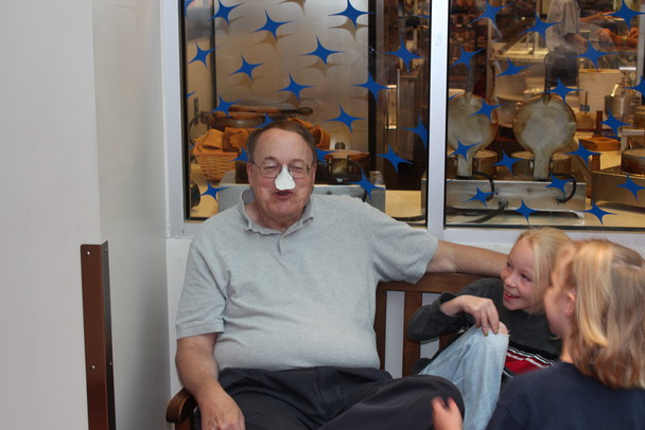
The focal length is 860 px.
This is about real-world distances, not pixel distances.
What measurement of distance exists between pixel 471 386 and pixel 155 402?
3.35 ft

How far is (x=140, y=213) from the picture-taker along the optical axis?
8.01 feet

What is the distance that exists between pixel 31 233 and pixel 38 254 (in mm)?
57

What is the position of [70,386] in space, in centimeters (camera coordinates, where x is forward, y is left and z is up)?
(223, 66, -45)

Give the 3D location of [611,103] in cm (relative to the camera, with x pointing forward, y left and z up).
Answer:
(257, -87, 34)

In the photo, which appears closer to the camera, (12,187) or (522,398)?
(522,398)

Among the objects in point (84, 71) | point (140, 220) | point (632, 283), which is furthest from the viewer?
point (140, 220)

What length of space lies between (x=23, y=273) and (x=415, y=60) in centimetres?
128

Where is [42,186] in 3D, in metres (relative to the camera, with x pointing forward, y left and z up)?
(2.15, 0.70, 0.07)

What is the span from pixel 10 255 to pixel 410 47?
50.7 inches

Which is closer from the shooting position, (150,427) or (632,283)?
(632,283)

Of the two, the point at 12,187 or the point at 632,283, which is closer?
the point at 632,283

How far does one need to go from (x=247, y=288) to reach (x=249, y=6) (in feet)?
2.87

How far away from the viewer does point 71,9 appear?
2033 mm

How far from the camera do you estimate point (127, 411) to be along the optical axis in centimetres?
238

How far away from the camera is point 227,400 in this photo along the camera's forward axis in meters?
2.12

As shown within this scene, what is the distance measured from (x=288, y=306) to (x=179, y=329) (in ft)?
1.00

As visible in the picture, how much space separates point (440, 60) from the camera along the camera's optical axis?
8.42 ft

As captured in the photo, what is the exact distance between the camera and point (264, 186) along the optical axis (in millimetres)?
2373

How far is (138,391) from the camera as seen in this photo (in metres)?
2.47

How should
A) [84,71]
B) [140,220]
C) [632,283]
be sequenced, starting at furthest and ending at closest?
[140,220], [84,71], [632,283]

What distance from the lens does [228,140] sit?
8.88ft

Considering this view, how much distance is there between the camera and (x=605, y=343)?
147 cm
